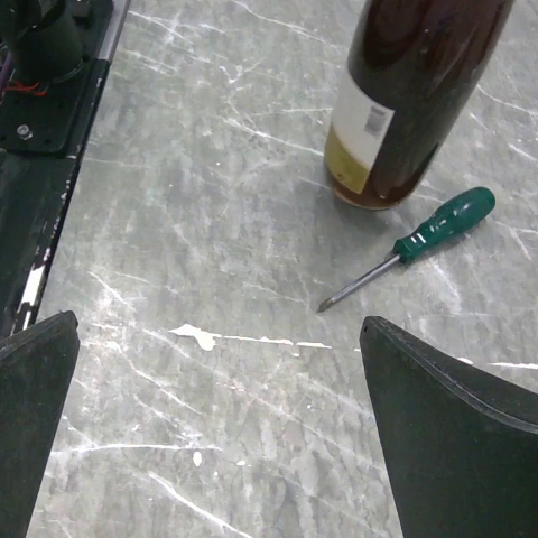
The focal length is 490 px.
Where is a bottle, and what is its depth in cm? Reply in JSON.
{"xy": [426, 39], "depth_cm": 23.2}
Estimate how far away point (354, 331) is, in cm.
35.2
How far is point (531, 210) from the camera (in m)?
0.389
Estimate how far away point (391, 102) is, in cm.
26.9
